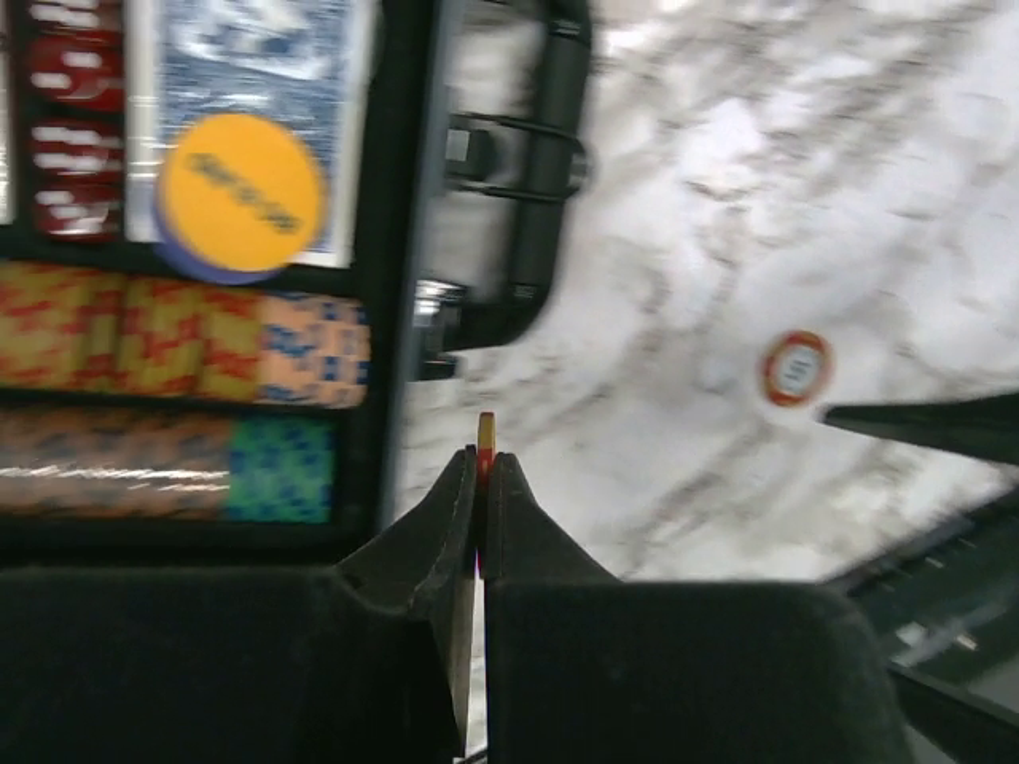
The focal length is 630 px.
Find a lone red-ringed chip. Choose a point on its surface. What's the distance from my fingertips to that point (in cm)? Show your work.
Where the fingertips would meet: at (487, 468), depth: about 14.9 cm
Lone red-ringed chip: at (795, 366), depth: about 31.2 cm
Ahead = object depth - fingertip depth = 31.2 - 14.9 = 16.3 cm
Right of the fingertips: about 14.8 cm
Down from the fingertips: about -3.0 cm
Total distance = sqrt(ahead^2 + right^2 + down^2) = sqrt(16.3^2 + 14.8^2 + (-3.0)^2) = 22.2 cm
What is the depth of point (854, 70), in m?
0.273
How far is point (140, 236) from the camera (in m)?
0.199
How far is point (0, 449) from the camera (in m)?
0.191
